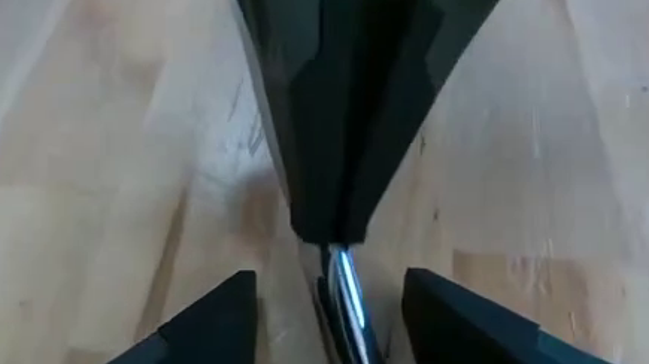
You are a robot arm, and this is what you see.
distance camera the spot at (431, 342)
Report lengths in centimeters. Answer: 9.1 centimeters
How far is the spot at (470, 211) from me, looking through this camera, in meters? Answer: 0.126 meters
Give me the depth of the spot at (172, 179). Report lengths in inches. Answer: 5.1 inches
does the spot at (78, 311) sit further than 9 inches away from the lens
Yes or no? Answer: no
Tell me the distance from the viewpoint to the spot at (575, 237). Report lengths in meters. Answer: 0.123 meters
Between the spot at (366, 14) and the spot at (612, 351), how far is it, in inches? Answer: 3.5 inches
